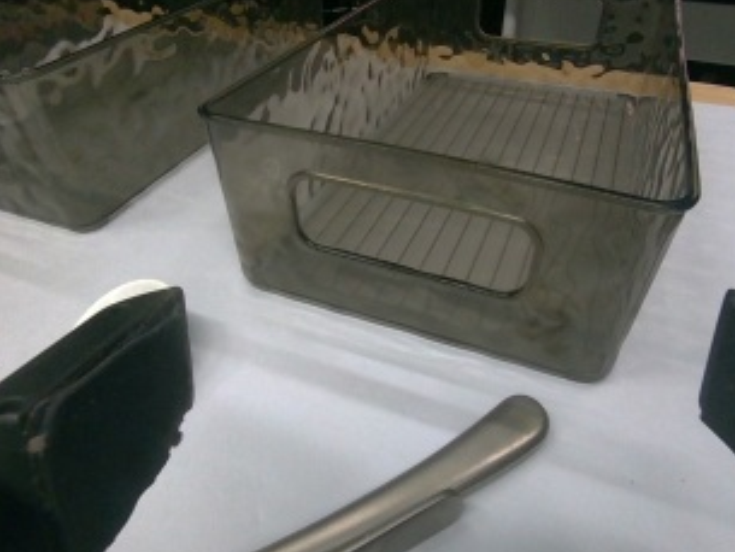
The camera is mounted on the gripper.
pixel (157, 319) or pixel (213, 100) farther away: Pixel (213, 100).
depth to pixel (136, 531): 15.1 centimeters.
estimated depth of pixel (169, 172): 29.8 centimeters.
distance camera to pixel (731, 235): 24.0 centimeters.
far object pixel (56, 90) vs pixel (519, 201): Pixel (56, 90).
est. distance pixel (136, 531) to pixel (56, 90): 17.7 centimeters.
